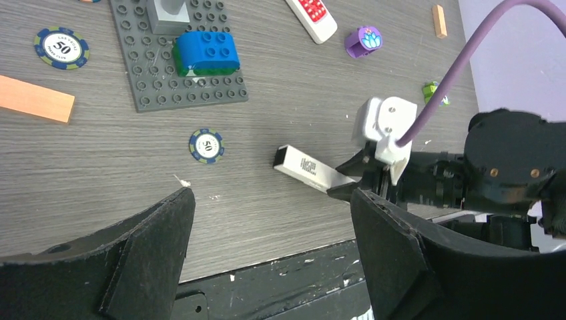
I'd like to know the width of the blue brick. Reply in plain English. The true width of the blue brick is 1.5 inches.
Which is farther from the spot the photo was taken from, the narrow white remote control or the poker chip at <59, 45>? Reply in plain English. Between the poker chip at <59, 45> and the narrow white remote control, the one that lies farther from the camera is the narrow white remote control.
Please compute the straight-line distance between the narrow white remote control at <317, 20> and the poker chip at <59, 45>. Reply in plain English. The Euclidean distance from the narrow white remote control at <317, 20> to the poker chip at <59, 45> measures 13.0 inches.
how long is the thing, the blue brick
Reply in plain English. The span of the blue brick along its longest direction is 2.3 inches.
